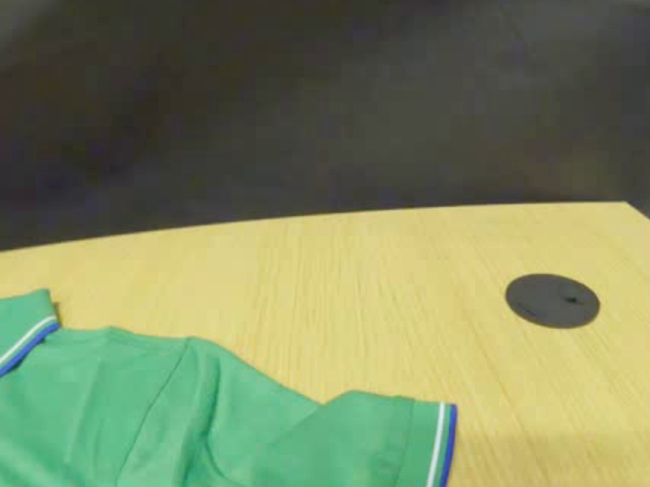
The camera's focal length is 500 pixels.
Quick one: the shirt at pixel (43, 480) or the spot at (629, 114), which is farther out from the camera? Answer: spot at (629, 114)
Distance between the shirt at pixel (43, 480) and the spot at (130, 172) please
Measure in m. Just the number. Answer: 0.299
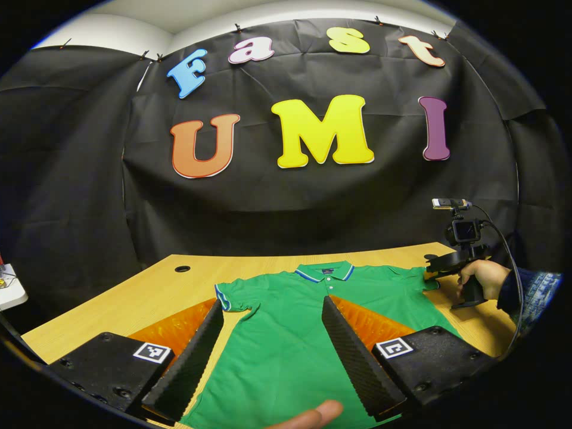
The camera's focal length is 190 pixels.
Quick one: the green polo shirt at pixel (285, 333) or the wooden table at pixel (159, 298), which is farther out from the camera? Answer: wooden table
Distance between the green polo shirt at pixel (285, 333) and the wooden table at pixel (159, 298) please
Measure in m. Just the number. Answer: 0.318
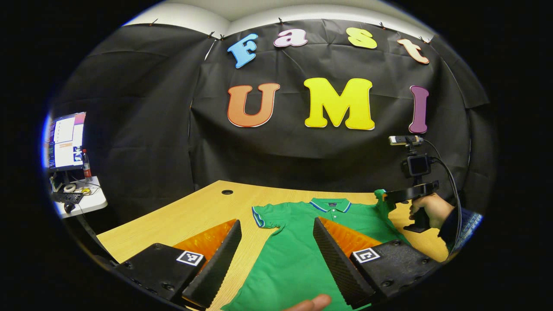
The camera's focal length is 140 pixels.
Quick one: the spot at (344, 89) or the table at pixel (194, 211), which is farther out from the camera? Answer: spot at (344, 89)
Distance between the spot at (290, 87) and the table at pixel (194, 211) please
Measure in m. Just the number. Answer: 0.695
